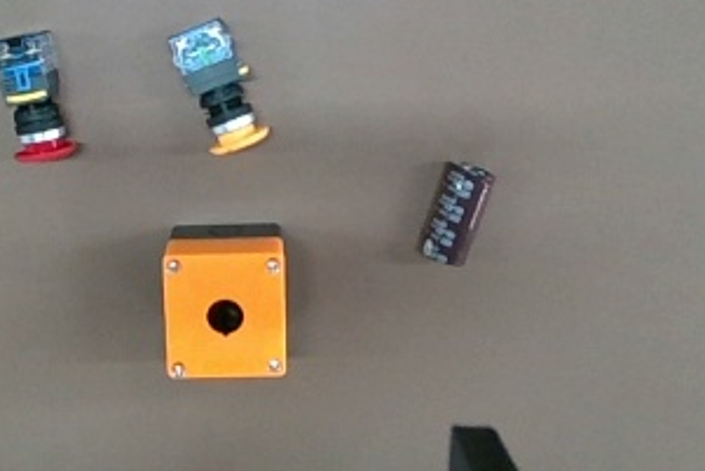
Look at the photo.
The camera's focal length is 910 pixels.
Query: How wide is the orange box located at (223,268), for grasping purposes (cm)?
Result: 7.2 centimeters
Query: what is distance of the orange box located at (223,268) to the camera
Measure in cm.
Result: 53.6 centimeters
